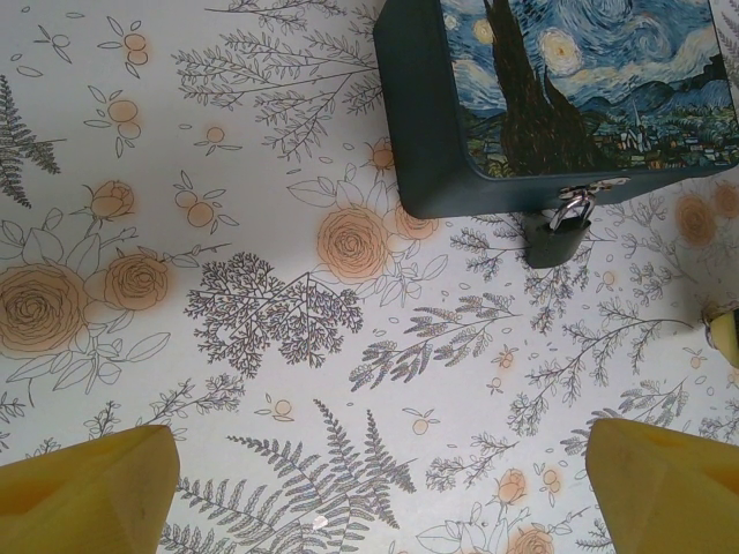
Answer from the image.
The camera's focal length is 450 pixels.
> How much is the distance from the spot at [49, 360] to the spot at [452, 284]? Use centimetres. Round it.
Measured point to point, the spot at [49, 360] and the spot at [452, 284] are 20 cm apart.
> When you look at this photo, can you tell me which of the two, the painted box at pixel [566, 92] or the small dark padlock at pixel [557, 236], is positioned farther away from the camera that took it?
Between the painted box at pixel [566, 92] and the small dark padlock at pixel [557, 236], the greater distance from the camera belongs to the small dark padlock.
> Check whether the distance from the camera to the spot at [396, 414] is below 40 cm. Yes or no?
yes
> What's the range from the camera to the spot at [538, 320]? Use centimetres. Round it.
The spot at [538, 320] is at a depth of 27 cm.
> In this picture, how far from the camera is the spot at [86, 338]? Use centimetres. Round it.
Relative to the camera, the spot at [86, 338] sits at a depth of 20 cm.
> How far into the scene is the spot at [1, 257], counting from the camera? Use centimetres. Round it.
The spot at [1, 257] lies at roughly 19 cm from the camera.
